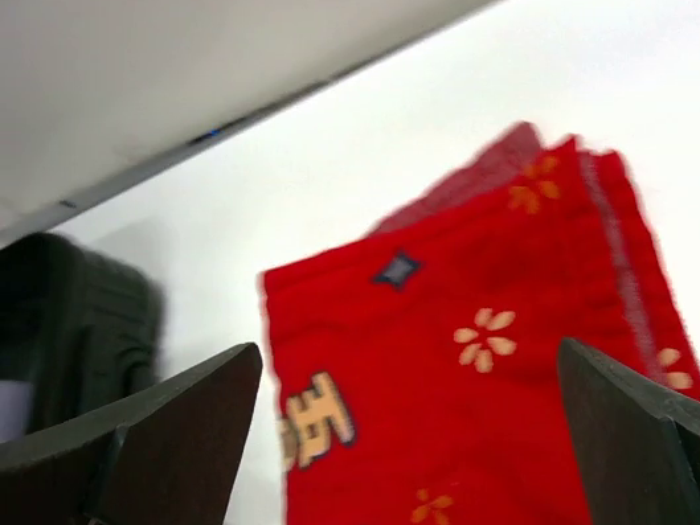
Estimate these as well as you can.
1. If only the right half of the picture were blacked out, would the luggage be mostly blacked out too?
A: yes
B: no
B
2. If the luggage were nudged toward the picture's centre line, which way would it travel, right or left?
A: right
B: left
A
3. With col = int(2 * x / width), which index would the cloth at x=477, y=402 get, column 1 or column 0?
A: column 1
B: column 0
A
